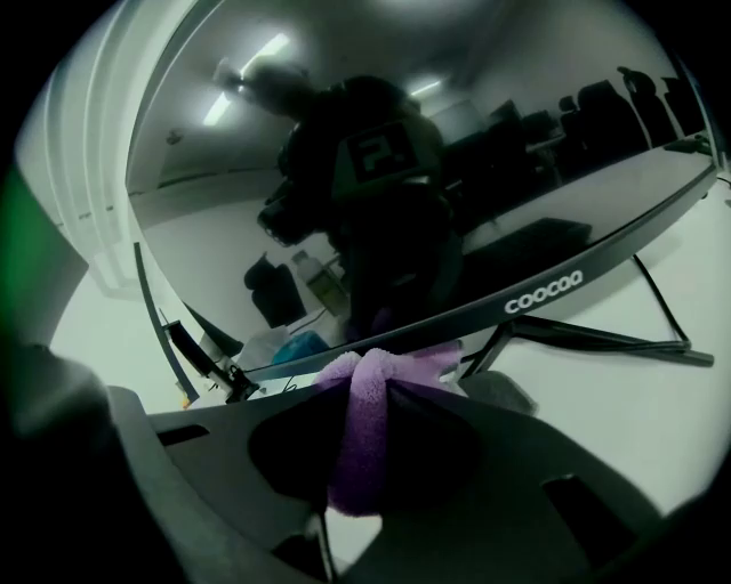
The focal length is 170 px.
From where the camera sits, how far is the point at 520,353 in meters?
0.158

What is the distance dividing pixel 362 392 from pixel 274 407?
5.3 cm

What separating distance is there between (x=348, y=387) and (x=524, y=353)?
0.202 m

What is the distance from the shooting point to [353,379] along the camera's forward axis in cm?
10.0

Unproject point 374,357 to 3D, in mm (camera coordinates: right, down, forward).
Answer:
(4, 41, 109)

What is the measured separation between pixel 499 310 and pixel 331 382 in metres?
0.106

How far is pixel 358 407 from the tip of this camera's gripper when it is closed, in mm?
21

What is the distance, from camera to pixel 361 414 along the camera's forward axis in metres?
0.088

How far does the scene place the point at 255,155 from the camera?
8.624 ft

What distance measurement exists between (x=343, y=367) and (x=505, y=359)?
18.9cm

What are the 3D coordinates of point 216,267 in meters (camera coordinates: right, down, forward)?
(-2.167, -0.382, 2.014)

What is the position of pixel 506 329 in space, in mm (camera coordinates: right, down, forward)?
(179, 45, 185)

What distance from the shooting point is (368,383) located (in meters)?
0.097

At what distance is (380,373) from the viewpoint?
0.332 ft

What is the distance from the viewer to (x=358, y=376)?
10.0cm

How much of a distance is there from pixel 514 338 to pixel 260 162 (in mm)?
4715

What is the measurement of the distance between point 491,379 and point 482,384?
0.013 m

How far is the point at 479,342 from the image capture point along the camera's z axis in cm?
20.2

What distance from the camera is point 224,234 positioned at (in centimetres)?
220.7
